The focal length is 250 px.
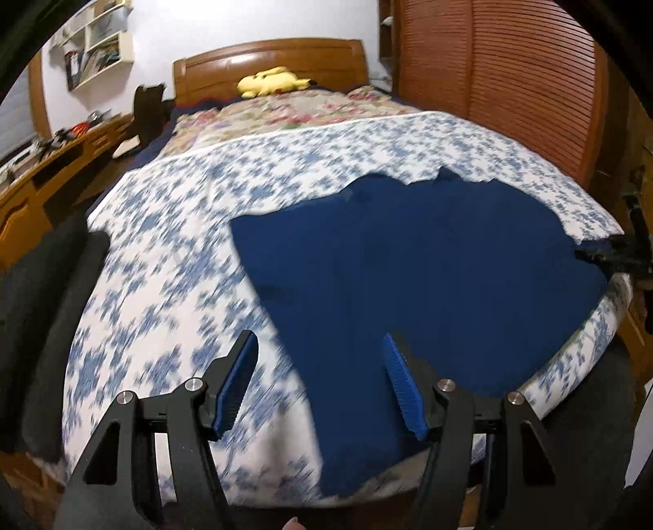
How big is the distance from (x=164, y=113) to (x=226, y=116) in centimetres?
47.6

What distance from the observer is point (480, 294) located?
0.217 metres

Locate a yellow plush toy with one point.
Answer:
(272, 82)

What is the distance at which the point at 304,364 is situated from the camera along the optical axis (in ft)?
0.605

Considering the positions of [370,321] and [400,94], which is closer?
[370,321]

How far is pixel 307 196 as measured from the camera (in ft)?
1.328

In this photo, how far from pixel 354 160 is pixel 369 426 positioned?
52.6 cm

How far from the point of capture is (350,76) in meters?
1.547

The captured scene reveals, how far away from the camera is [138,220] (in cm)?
40.4

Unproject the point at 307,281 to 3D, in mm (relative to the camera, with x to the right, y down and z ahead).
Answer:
(-12, 6, 249)

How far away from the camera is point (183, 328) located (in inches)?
8.49

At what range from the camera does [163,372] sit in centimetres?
17.2

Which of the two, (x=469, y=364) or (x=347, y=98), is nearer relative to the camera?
(x=469, y=364)

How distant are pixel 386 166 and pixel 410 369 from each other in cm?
50.8

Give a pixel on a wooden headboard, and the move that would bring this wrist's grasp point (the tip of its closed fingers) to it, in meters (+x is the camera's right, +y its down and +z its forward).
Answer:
(269, 61), offset (-0.366, -1.630, 1.218)

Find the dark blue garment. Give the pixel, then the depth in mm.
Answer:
(429, 265), 251 mm

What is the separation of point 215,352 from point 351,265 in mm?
159

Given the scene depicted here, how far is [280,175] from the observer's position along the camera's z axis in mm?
477

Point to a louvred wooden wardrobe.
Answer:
(510,82)

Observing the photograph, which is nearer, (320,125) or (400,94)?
(320,125)

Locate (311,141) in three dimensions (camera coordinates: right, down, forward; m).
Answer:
(-0.023, -0.383, 0.647)
